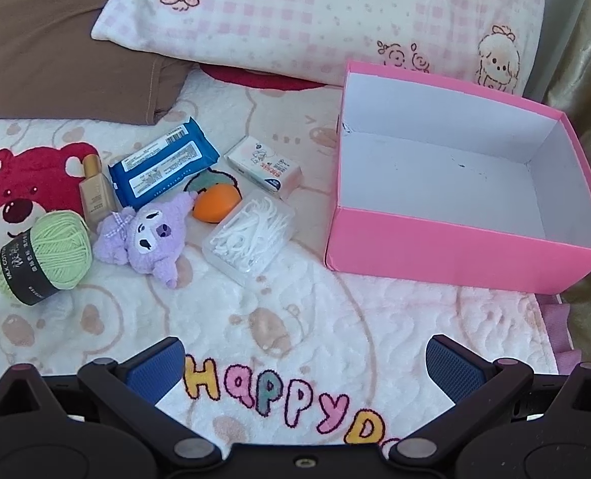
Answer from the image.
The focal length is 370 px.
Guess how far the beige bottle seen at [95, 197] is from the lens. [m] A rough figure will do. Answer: About 0.39 m.
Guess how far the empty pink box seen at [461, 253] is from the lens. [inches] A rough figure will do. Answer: About 12 in.
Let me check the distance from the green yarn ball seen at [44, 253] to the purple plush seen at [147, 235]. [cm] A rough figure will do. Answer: About 11 cm.
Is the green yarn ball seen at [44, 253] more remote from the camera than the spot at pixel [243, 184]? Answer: No.
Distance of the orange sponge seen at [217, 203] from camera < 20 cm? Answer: No.
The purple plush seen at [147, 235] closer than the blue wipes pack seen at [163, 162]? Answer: Yes.
